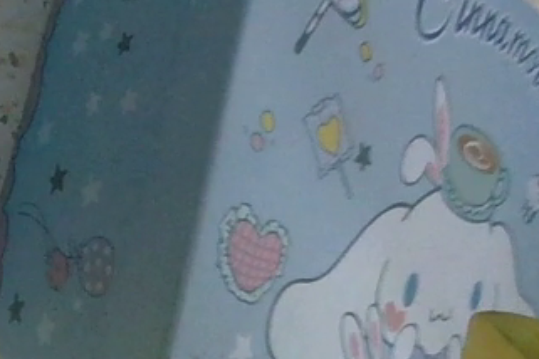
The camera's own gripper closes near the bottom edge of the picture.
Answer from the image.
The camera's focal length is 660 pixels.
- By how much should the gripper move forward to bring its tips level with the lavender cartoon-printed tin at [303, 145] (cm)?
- 3.8 cm.
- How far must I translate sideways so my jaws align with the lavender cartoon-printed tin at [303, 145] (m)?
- Right by 0.014 m.
